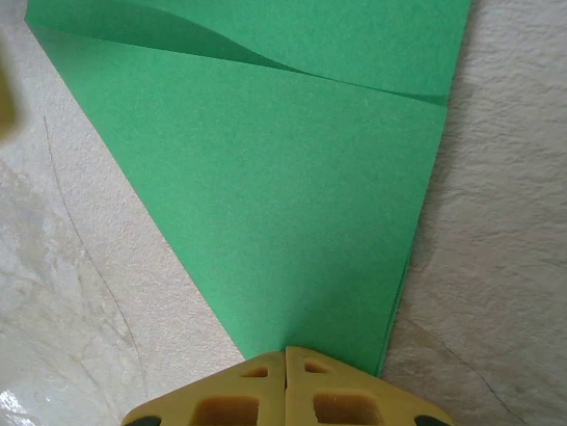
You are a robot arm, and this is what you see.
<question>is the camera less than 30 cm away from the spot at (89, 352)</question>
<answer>Yes</answer>
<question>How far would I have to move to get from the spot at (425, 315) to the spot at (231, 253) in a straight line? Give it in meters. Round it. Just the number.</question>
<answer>0.04</answer>
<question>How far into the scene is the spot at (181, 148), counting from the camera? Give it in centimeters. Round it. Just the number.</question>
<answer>9</answer>
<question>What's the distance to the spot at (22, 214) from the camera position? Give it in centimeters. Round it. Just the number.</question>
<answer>15</answer>
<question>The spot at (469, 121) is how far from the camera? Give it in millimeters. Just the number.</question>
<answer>58</answer>
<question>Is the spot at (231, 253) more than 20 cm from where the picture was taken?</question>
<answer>No</answer>
